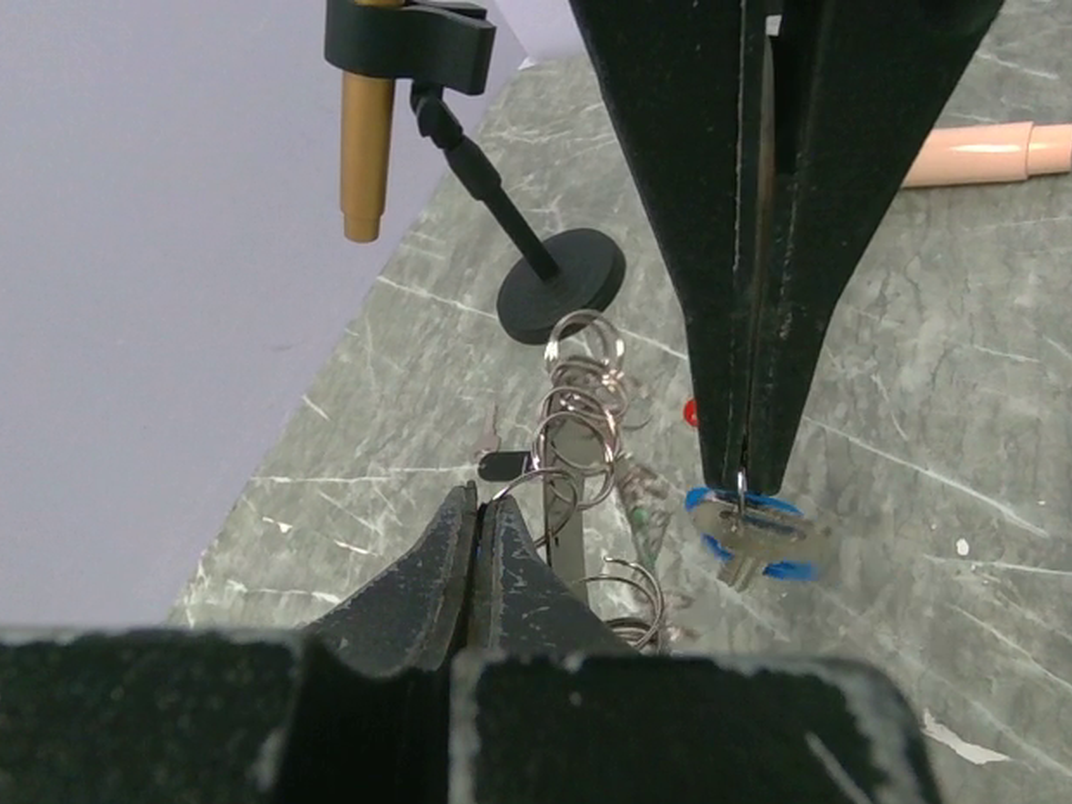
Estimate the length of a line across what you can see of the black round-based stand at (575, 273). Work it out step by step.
Physical size: about 10.9 cm
Opposite edges: (499, 317), (620, 249)
Size in pixels = sqrt((620 - 499)^2 + (317 - 249)^2) = 139 px
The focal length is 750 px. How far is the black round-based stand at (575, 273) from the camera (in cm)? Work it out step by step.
Distance = focal length * physical size / size in pixels = 750 * 10.9 / 139 = 58.8 cm
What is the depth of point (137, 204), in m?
0.601
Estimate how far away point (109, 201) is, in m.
0.585
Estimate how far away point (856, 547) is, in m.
0.361
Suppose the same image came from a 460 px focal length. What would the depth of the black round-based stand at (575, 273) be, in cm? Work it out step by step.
Distance = focal length * physical size / size in pixels = 460 * 10.9 / 139 = 36.1 cm
